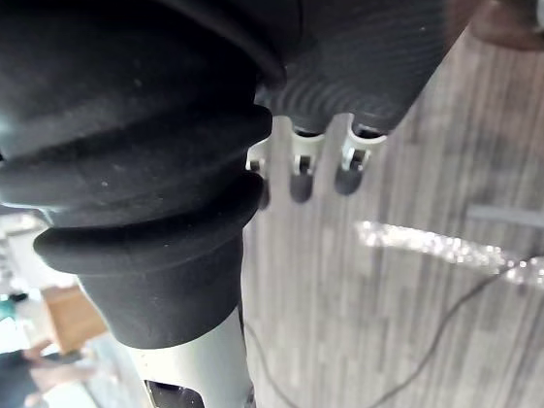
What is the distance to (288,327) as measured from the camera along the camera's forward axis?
1.055 m

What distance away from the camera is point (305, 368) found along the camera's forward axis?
103.6cm

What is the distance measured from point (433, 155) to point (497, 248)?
22.5 centimetres

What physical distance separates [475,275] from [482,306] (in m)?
0.071

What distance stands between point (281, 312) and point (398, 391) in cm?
43.9

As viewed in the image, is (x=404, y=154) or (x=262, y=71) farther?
(x=404, y=154)

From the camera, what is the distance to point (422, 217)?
66.0cm

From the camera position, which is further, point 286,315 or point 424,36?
point 286,315

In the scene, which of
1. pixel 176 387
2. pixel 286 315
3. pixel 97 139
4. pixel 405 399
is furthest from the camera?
pixel 286 315

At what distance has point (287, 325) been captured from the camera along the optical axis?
1.057 m

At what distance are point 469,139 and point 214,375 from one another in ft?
2.167

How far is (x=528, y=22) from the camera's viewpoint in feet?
1.584

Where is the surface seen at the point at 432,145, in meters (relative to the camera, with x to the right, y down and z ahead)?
(0.339, -0.123, 0.618)

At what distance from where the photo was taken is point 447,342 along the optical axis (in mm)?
674

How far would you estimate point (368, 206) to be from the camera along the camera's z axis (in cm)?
74.6

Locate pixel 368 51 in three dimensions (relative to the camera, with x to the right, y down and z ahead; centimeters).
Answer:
(2.1, -3.3, 6.5)

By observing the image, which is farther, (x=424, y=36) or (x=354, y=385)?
(x=354, y=385)

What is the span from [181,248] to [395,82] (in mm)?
66

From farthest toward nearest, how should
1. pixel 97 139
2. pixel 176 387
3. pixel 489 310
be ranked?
pixel 489 310 > pixel 176 387 > pixel 97 139

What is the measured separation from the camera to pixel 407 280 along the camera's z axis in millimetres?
713

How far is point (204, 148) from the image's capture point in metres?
0.051

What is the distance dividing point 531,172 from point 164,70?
2.219ft

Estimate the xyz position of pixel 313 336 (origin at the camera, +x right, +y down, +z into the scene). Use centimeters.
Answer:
(14.1, 45.1, 97.4)
